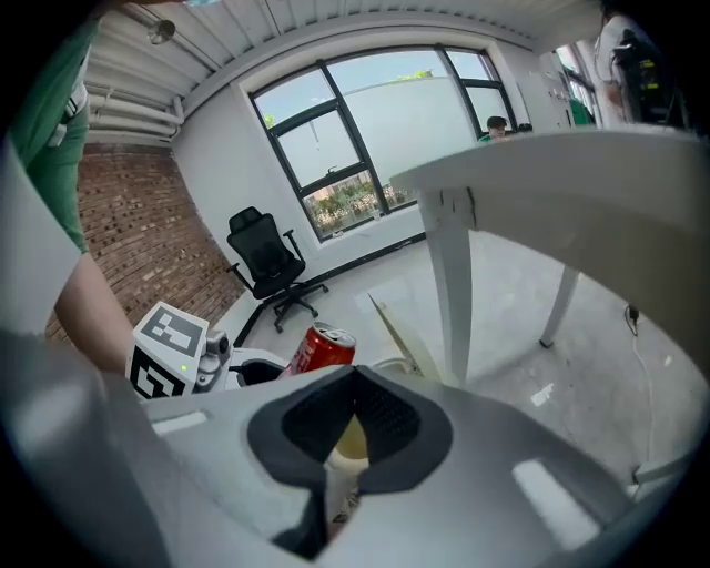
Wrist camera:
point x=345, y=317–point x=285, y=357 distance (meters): 0.55
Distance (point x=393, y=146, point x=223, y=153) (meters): 1.93
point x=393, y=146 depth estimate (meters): 1.64
